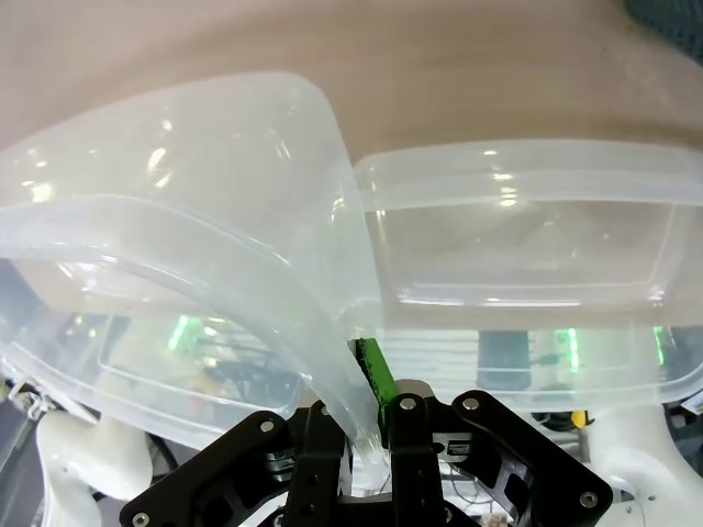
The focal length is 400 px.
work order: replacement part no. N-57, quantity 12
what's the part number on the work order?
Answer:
N-57
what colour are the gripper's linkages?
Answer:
black
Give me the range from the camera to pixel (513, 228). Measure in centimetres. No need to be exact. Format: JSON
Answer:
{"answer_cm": 30}
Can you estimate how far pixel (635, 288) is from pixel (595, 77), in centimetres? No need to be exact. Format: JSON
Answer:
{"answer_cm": 21}
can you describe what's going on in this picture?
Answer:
a black gripper with a green pad is at the edge of a see-through plastic tub, which is tilted on the left. another see-through tub sits on the right, on a tan surface. there's some white equipment along the bottom of the view.
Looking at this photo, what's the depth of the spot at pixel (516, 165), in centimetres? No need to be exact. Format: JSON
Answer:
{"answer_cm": 26}
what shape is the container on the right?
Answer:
it's roughly rectangular with rounded corners.
